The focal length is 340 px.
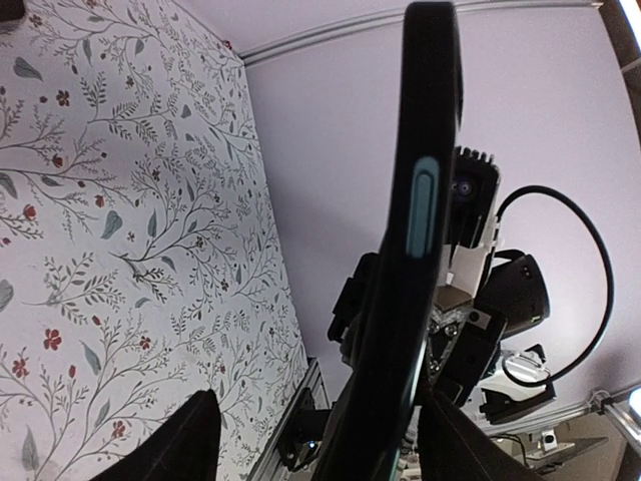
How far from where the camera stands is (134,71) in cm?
32.6

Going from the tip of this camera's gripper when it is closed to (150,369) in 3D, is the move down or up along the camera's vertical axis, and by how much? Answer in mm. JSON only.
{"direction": "down", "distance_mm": 75}

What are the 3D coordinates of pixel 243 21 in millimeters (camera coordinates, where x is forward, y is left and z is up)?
(578, 146, 426)

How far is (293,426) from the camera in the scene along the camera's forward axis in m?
0.544

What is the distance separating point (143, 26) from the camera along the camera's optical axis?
34.4 centimetres

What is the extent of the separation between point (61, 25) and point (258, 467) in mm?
588

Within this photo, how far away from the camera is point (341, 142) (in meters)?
0.715

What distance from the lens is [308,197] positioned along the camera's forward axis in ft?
2.428

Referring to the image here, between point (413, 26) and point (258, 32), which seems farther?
point (258, 32)

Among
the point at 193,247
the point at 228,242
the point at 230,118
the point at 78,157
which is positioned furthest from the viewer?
the point at 230,118

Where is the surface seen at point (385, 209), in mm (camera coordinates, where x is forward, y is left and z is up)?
(711, -143, 55)

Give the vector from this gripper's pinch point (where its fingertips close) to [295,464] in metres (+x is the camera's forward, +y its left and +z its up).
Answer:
(0.414, 0.038, -0.348)

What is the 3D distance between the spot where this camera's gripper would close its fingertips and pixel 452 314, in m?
0.092

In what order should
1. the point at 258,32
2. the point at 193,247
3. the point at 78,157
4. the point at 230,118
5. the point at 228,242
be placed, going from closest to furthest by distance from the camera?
the point at 78,157
the point at 193,247
the point at 228,242
the point at 230,118
the point at 258,32

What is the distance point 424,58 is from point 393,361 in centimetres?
6.2

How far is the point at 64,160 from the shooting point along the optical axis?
226mm

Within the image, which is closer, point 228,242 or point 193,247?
point 193,247

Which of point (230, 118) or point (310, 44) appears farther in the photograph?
point (310, 44)

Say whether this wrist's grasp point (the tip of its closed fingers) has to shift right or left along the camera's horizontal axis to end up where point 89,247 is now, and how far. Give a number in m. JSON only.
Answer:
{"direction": "left", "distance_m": 0.191}

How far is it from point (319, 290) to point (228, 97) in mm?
449

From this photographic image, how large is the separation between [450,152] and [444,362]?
14.2cm

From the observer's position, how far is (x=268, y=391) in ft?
1.674

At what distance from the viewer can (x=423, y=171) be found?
6.2 cm

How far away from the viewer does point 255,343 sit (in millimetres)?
510

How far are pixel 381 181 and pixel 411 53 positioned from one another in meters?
0.661

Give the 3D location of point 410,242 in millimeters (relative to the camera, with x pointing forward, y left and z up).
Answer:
(64, -18, -1)

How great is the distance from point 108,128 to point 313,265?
0.539 m
